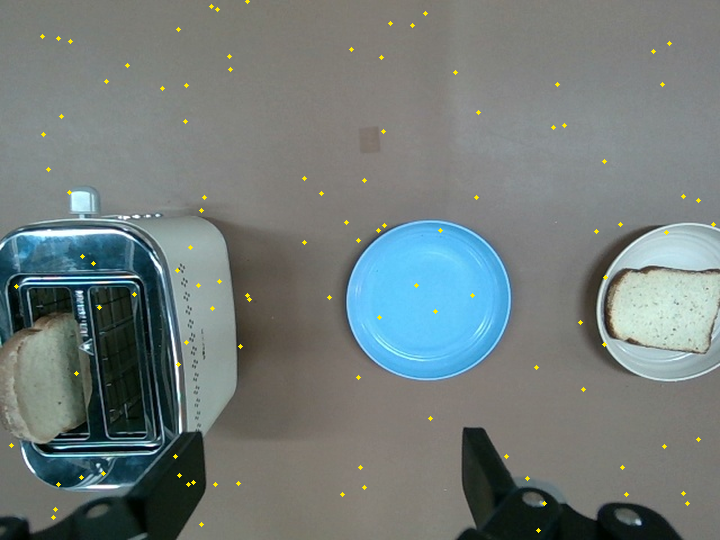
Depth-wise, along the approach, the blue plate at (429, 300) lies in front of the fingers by 37.9cm.
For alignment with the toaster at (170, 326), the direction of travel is left.
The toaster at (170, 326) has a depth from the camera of 37.2cm.
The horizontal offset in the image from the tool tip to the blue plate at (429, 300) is 9.1cm to the right.
